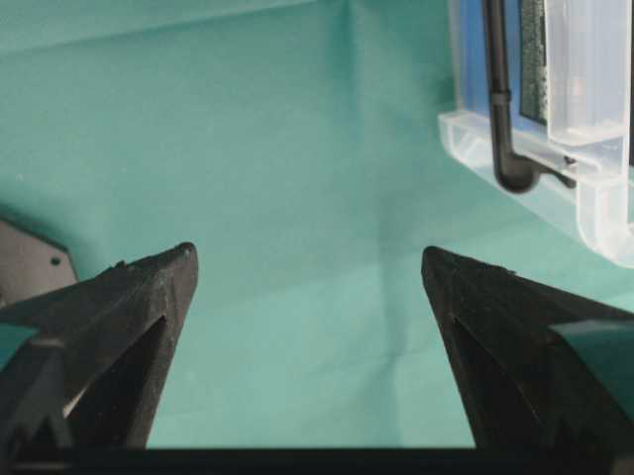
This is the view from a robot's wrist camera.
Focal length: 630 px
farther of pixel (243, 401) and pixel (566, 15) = Pixel (243, 401)
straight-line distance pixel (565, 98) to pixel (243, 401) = 11.9 inches
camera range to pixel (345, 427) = 18.5 inches
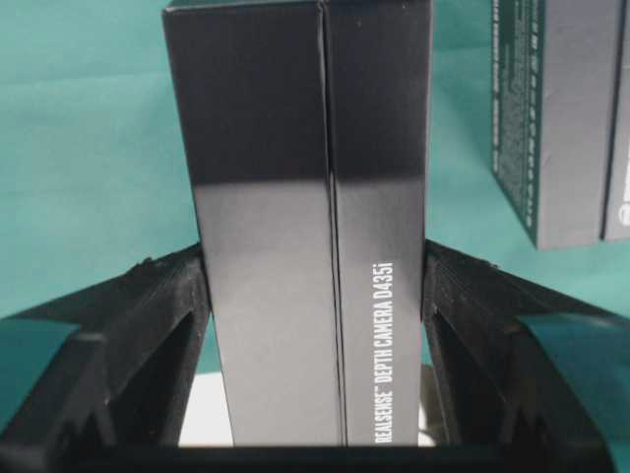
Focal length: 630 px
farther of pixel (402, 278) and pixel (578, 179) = Pixel (578, 179)
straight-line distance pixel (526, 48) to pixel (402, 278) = 7.6 inches
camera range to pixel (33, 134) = 14.7 inches
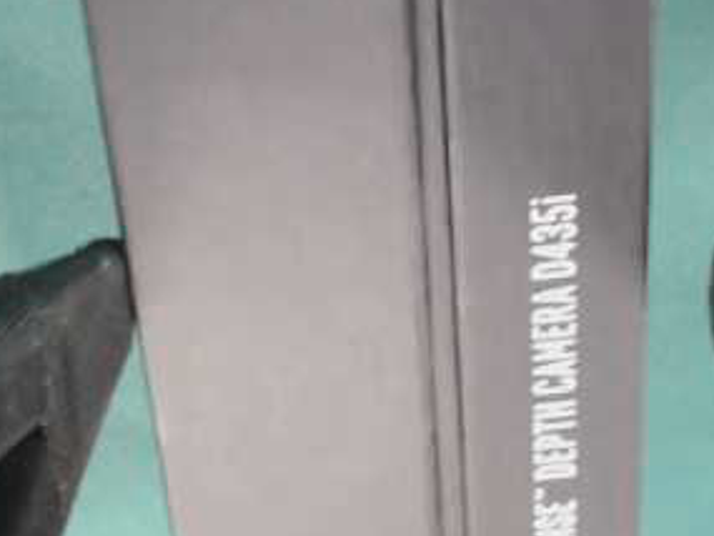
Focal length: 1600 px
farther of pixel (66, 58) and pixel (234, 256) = Pixel (66, 58)
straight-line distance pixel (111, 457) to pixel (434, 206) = 5.7 inches
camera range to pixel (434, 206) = 6.2 inches
